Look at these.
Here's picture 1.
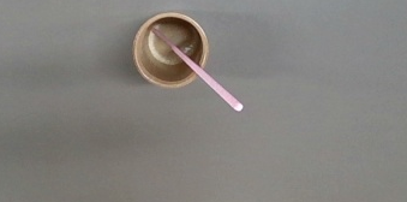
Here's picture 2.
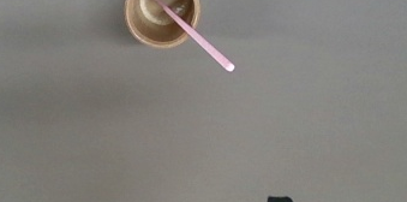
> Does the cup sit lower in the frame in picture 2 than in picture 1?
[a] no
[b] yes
a
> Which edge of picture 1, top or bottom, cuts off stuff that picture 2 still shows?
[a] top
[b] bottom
b
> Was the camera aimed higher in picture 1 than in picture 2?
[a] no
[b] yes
b
